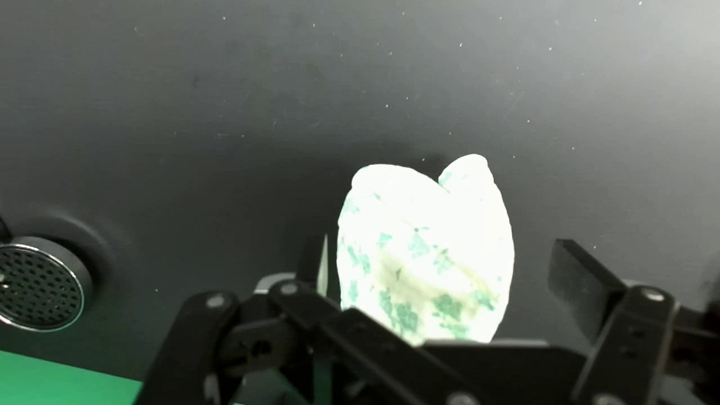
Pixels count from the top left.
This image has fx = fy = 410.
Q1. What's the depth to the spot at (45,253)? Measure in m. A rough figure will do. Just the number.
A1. 0.35

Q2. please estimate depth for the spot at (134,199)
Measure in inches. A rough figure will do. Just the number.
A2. 14

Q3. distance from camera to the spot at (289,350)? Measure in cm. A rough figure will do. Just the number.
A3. 12

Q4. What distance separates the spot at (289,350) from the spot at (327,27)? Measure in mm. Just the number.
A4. 257

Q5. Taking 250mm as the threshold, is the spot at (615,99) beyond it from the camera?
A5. yes

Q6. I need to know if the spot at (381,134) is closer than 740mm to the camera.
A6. yes

